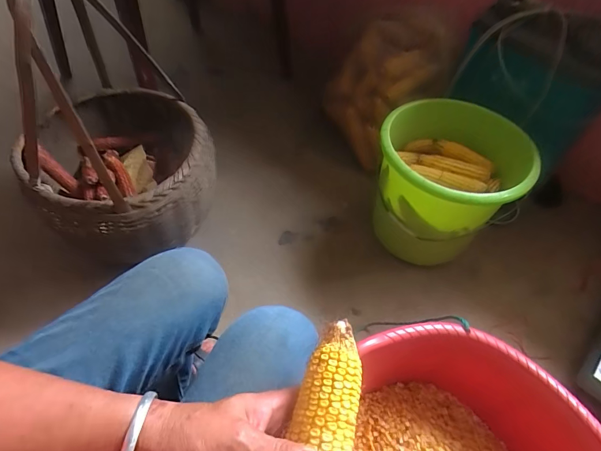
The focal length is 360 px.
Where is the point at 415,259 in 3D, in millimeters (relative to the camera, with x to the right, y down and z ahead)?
(290, 85, 909)

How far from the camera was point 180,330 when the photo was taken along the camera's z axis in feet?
1.326

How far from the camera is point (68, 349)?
35.2 cm

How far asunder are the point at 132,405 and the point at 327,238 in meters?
0.787

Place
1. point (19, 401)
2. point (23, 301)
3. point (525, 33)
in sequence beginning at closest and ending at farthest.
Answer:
point (19, 401) < point (525, 33) < point (23, 301)

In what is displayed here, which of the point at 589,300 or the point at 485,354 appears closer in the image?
the point at 485,354

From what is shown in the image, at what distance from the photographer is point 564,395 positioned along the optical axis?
0.510m

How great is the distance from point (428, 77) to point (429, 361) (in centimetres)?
81.0

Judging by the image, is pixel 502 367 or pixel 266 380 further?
pixel 502 367

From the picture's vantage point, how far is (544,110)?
0.967 meters

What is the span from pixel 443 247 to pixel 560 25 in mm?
567

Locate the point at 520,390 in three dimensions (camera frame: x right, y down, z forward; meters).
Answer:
(0.336, 0.252, 0.550)

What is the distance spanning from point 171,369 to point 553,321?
88.6 centimetres

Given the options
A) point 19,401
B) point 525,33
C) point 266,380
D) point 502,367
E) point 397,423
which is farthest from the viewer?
point 525,33

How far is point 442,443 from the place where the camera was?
58.6cm

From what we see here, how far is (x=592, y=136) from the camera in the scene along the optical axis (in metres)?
1.346

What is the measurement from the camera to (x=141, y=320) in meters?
0.381

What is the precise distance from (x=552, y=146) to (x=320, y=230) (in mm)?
691

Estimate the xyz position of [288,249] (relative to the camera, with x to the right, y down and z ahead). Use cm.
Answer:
(-3.5, 6.7, 100.5)

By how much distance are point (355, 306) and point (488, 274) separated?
0.373 m

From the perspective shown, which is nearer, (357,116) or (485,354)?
(485,354)

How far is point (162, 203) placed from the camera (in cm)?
70.4

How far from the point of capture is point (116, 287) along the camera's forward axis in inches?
15.70
